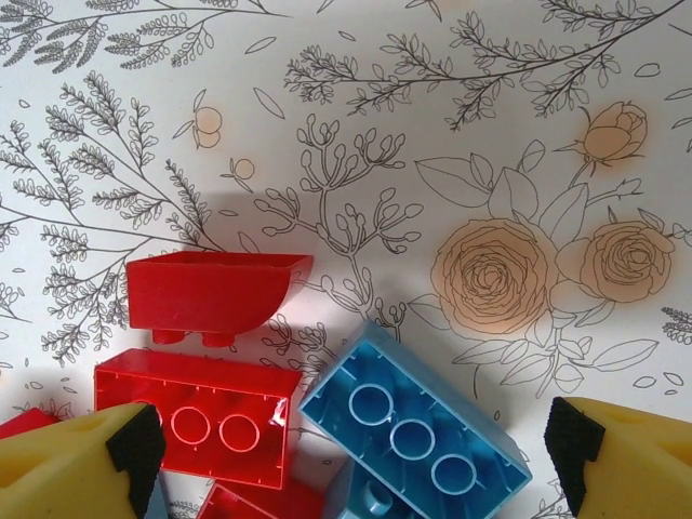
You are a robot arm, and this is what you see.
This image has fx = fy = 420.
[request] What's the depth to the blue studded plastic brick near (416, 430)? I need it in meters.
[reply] 0.128 m
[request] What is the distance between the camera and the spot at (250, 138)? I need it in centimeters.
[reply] 14.0 cm
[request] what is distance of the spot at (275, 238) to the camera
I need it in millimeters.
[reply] 144 mm
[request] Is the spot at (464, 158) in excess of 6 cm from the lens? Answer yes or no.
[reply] Yes
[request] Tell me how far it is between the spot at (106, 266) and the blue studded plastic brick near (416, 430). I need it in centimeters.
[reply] 12.2 cm
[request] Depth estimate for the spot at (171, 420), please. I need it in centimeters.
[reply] 13.4 cm
